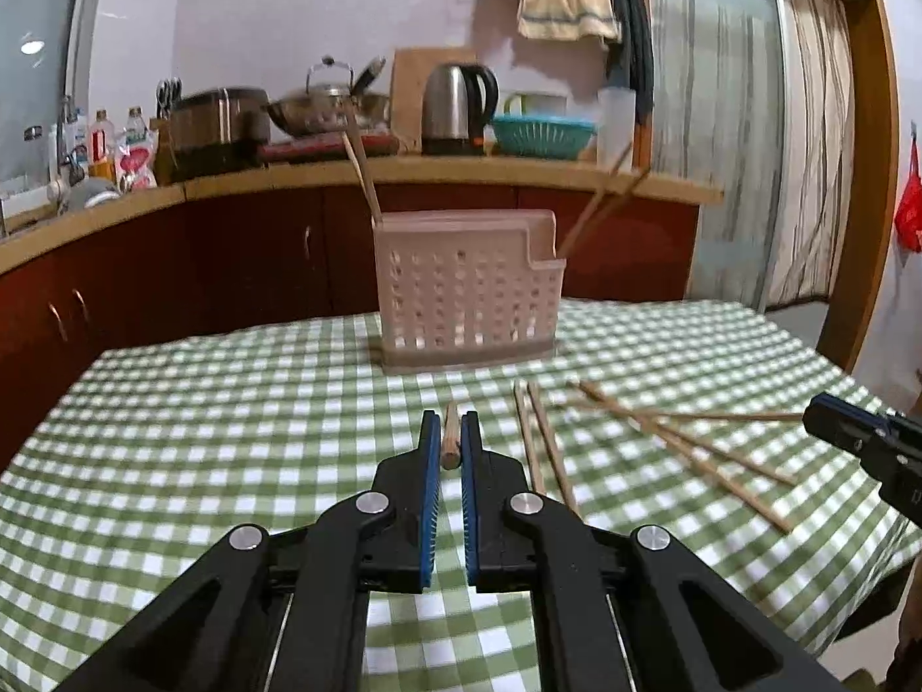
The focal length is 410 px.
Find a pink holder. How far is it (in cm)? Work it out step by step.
Location: (467, 288)
Opposite edges: (378, 293), (562, 281)
Size in pixels = √((562 - 378)² + (293 - 281)²) = 184 px
Real size ≈ 17.8 cm
Distance = focal length · real size / size in pixels = 410 · 17.8 / 184 = 39.7 cm
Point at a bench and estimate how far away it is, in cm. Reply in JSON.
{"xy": [186, 425], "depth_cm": 29.9}
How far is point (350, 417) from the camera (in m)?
0.331
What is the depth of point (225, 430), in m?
0.300
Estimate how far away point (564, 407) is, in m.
0.345
